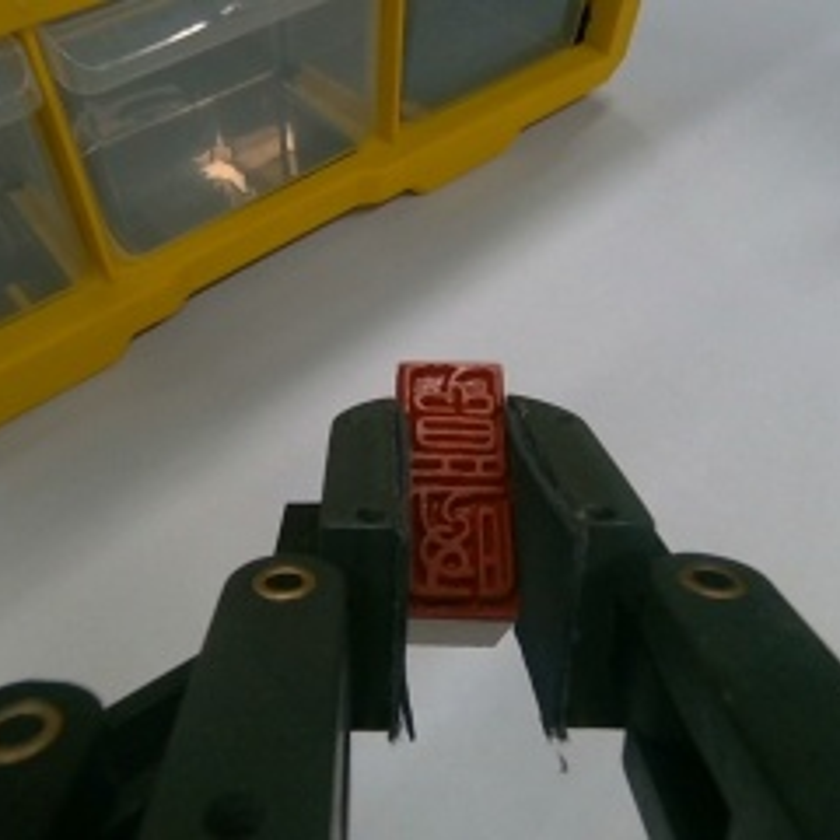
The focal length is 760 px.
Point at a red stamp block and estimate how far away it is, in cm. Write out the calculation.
Location: (449, 393)
Opposite edges: (452, 366), (464, 618)
Size in pixels = sqrt((464 - 452)**2 + (618 - 366)**2) = 252 px
Actual size ~ 3.0 cm
Distance from the camera = focal length * actual size / size in pixels = 760 * 3.0 / 252 = 9.0 cm
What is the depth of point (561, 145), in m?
0.336
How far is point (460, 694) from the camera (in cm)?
19.5
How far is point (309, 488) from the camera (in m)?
0.230
